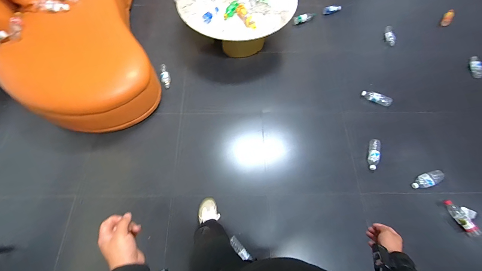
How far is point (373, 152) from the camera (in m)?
1.487
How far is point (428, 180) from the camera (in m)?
1.440
